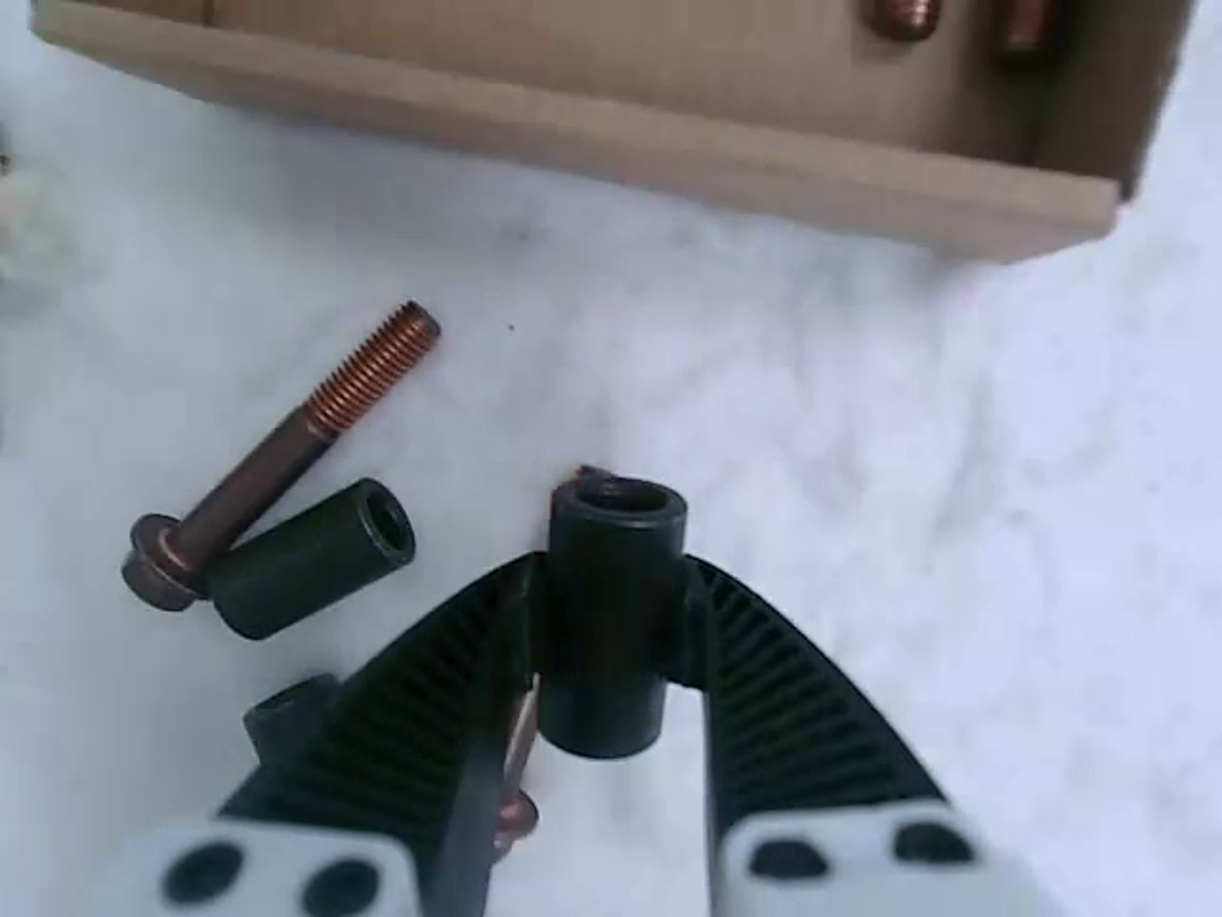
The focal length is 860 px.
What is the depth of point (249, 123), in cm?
16.3
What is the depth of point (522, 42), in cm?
15.3
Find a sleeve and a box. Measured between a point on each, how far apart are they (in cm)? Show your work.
Sleeve: pixel (611, 652), depth ≈ 12.0 cm
Box: pixel (575, 146), depth ≈ 12.5 cm
Gap in the image plane ≈ 7.2 cm
Depth gap = 12.5 - 12.0 = 0.5 cm
Total distance = sqrt(gap in the image plane^2 + depth gap^2) = sqrt(7.2^2 + 0.5^2) = 7.2 cm
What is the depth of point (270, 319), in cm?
16.7
